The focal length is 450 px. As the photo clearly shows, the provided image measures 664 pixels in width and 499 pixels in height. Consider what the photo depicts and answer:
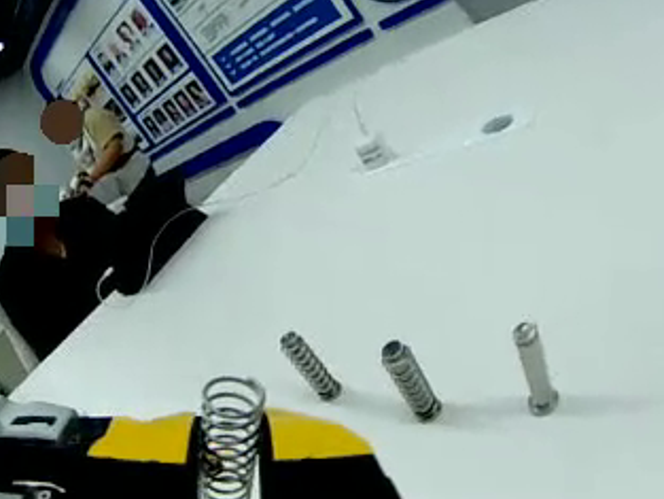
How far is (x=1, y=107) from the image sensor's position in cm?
369.8

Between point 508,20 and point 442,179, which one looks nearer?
point 442,179

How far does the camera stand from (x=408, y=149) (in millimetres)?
573

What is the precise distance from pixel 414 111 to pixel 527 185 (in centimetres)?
35.7

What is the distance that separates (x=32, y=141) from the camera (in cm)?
396.0

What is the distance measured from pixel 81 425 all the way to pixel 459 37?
102.7 cm

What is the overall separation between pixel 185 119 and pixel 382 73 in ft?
8.895

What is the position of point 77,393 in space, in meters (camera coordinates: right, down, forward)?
(-0.316, 0.198, 0.488)

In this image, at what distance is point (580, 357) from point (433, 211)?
0.232 m

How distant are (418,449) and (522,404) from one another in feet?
0.198

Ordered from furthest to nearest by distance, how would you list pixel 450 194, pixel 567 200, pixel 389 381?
pixel 450 194 > pixel 567 200 > pixel 389 381

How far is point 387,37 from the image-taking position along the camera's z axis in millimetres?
2199

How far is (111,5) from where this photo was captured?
270.9 cm

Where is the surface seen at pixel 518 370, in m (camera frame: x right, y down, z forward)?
(0.108, 0.069, 0.233)

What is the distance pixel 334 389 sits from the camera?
0.962ft

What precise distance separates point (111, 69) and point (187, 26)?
41.98 inches

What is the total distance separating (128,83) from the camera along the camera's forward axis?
327.8 centimetres

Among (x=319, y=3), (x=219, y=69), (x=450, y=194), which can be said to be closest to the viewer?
(x=450, y=194)

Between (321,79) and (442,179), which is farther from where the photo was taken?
(321,79)

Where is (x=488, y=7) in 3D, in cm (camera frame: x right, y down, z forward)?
(52.8, -71.8, 118.5)

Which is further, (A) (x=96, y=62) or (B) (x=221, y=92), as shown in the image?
(A) (x=96, y=62)

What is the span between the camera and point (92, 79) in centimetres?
341.9

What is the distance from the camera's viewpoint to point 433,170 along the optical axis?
487 mm
